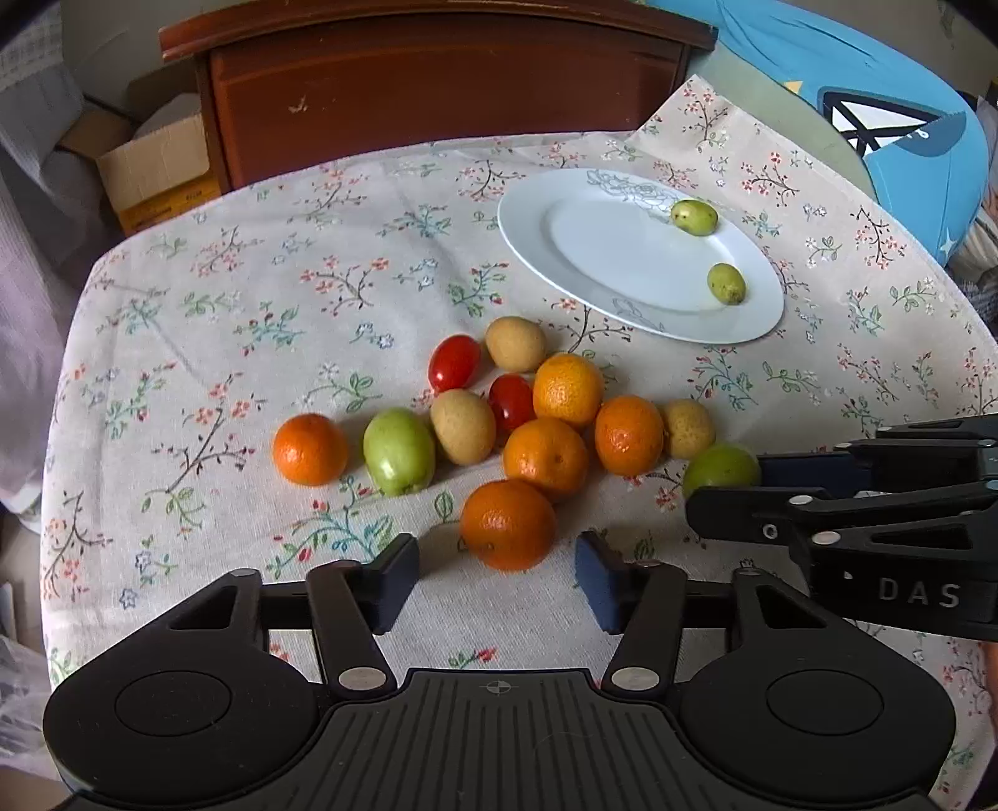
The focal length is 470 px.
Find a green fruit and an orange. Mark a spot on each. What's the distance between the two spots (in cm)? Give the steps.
Green fruit: at (400, 451), depth ≈ 16.8 cm
Orange: at (507, 522), depth ≈ 15.1 cm
Offset in the image plane ≈ 4.5 cm
Depth offset = 16.8 - 15.1 = 1.7 cm
Distance = √(offset in the image plane² + depth offset²) = √(4.5² + 1.7²) = 4.8 cm
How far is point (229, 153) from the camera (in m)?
0.268
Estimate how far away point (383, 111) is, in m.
0.299
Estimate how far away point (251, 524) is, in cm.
16.5
